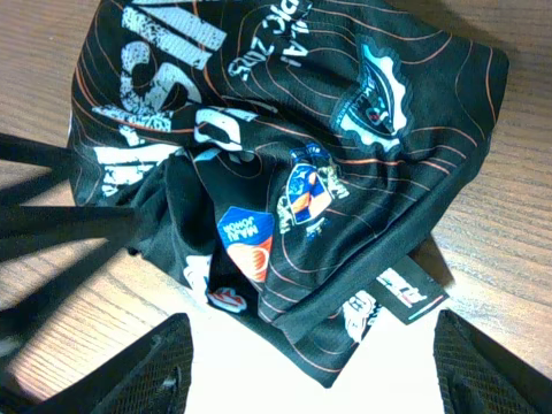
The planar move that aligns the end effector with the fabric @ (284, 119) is 1.4cm to the left and 3.2cm up.
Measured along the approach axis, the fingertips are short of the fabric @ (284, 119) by 12.2cm.
